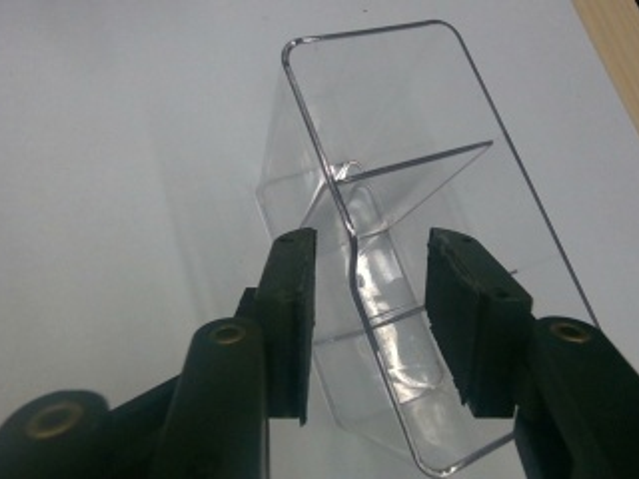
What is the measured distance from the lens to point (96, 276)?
0.625ft

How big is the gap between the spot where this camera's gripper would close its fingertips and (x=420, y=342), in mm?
116

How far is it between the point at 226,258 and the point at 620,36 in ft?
1.18

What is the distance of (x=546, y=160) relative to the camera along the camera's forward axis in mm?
264

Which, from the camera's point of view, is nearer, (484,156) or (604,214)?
(484,156)

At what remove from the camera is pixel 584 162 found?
10.62 inches

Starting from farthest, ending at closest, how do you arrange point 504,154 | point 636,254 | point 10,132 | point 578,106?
point 578,106
point 636,254
point 10,132
point 504,154

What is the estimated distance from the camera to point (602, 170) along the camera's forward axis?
27.1 centimetres

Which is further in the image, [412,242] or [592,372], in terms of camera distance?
[412,242]

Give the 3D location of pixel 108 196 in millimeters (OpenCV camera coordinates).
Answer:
(-97, -20, 201)

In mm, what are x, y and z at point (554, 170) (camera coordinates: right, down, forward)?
(145, -43, 263)

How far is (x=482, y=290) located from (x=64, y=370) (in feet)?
0.57

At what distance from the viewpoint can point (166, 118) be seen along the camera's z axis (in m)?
0.22

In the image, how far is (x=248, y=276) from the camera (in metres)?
0.20

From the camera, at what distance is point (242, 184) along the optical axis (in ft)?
0.71

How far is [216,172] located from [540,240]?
0.486 ft

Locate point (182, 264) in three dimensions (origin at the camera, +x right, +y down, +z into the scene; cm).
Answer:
(-6.2, 1.1, 20.0)

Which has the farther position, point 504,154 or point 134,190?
point 134,190

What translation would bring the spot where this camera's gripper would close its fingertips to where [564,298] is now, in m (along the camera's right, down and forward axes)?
(0.068, 0.011, 0.027)

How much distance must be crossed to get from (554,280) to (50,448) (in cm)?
14.3

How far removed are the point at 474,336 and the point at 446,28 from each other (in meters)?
0.10

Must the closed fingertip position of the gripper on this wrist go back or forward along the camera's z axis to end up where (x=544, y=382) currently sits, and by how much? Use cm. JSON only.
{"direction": "back", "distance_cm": 4.9}

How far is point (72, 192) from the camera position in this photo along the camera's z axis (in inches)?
7.81

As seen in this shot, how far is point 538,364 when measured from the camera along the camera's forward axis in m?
0.07

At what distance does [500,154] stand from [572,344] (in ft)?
0.31

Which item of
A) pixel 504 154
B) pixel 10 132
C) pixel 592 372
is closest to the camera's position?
pixel 592 372

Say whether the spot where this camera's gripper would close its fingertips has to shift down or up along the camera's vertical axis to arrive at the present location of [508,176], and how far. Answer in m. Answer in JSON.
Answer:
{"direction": "up", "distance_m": 0.030}
